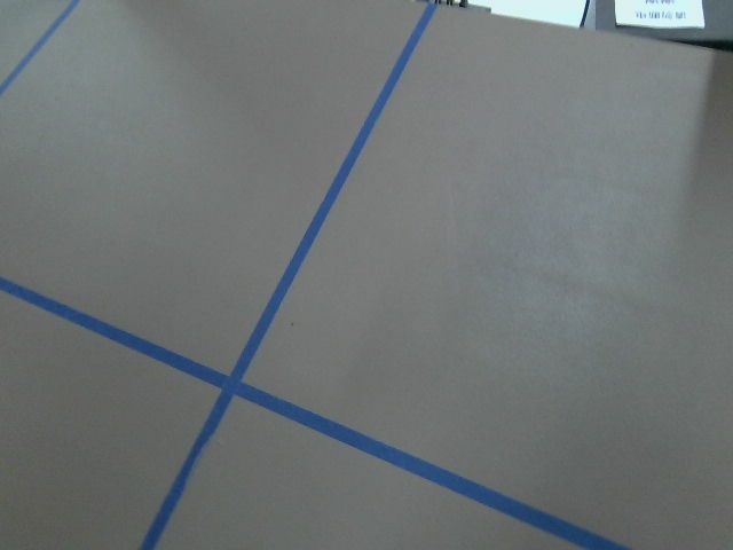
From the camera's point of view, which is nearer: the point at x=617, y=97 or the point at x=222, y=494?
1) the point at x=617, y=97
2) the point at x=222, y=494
2
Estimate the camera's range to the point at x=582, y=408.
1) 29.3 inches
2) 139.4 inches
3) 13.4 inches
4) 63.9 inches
3
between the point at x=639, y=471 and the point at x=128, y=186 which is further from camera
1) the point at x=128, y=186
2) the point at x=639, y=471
1
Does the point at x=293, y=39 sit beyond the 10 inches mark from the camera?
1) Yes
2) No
1
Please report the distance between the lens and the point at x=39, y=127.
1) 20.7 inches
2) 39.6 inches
1
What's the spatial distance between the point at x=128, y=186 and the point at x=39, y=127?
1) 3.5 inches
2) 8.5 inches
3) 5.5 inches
3
